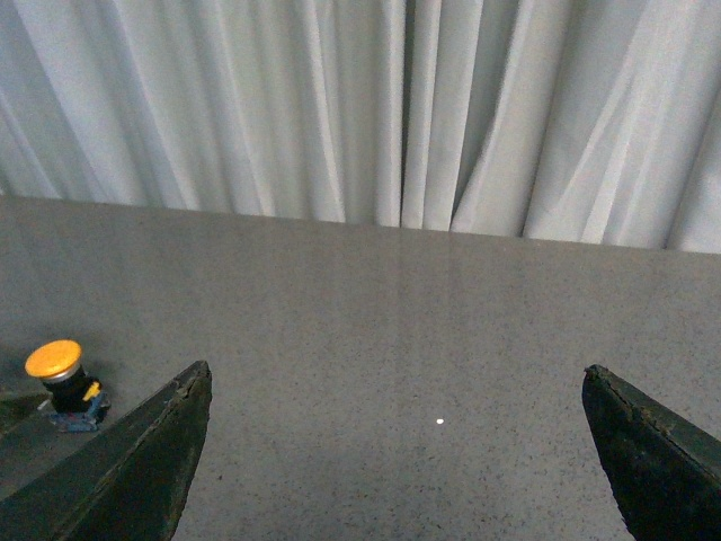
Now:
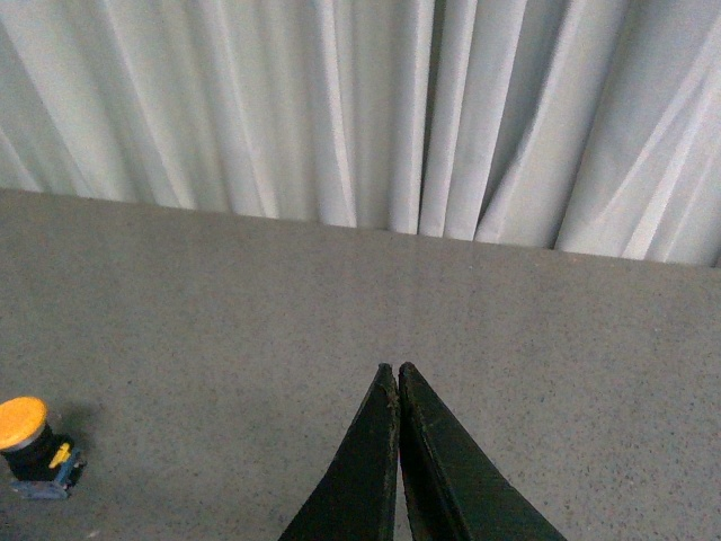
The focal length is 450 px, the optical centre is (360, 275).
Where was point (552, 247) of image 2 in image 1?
[519, 235]
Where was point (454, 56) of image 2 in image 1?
[423, 67]
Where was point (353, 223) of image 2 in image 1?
[342, 219]
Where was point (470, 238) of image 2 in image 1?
[446, 229]
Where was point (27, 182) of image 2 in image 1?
[49, 190]
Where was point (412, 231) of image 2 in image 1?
[395, 224]
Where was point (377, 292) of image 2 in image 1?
[362, 273]
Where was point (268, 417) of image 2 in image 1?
[264, 370]
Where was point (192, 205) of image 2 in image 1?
[197, 207]
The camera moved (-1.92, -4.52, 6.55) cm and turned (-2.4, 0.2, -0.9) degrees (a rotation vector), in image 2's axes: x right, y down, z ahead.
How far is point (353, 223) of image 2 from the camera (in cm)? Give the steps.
Match in image 1: (342, 219)
Lens distortion: small
Corrected for the turn = (342, 219) rotated by (2.4, -0.2, 0.9) degrees = (341, 199)
Parallax in y = 199 - 223 = -24 px
Pixels from centre = 199 - 275 = -76 px
Depth = (focal length * move down - pixels from centre * move ahead) / parallax = (450 * (-4.52) - (-76) * 6.55) / (-24) = (-2034 - (-497.8)) / (-24) = -1536.2 / (-24) = 64.0 cm
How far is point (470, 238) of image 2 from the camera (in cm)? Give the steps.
Match in image 1: (446, 229)
Lens distortion: small
Corrected for the turn = (446, 229) rotated by (2.4, -0.2, 0.9) degrees = (446, 211)
Parallax in y = 211 - 238 = -27 px
Pixels from centre = 211 - 275 = -64 px
Depth = (focal length * move down - pixels from centre * move ahead) / parallax = (450 * (-4.52) - (-64) * 6.55) / (-27) = (-2034 - (-419.2)) / (-27) = -1614.8 / (-27) = 59.8 cm
